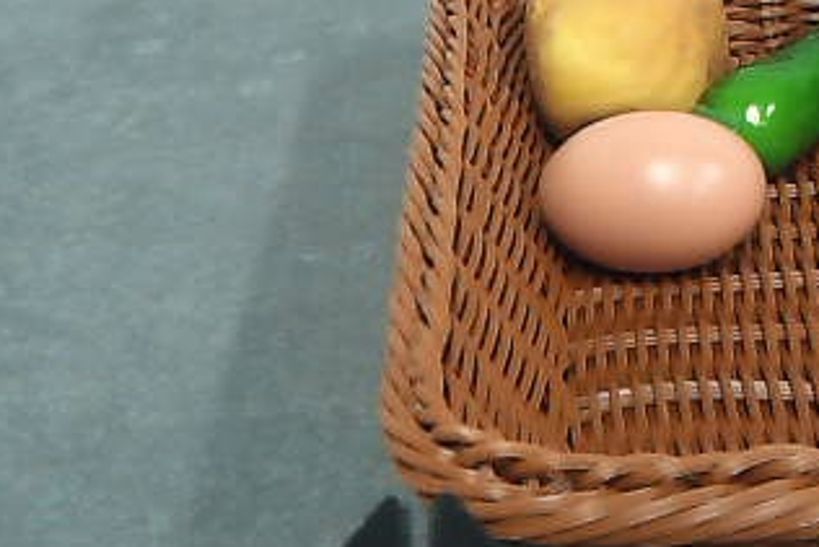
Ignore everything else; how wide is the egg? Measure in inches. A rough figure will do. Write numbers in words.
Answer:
Two inches
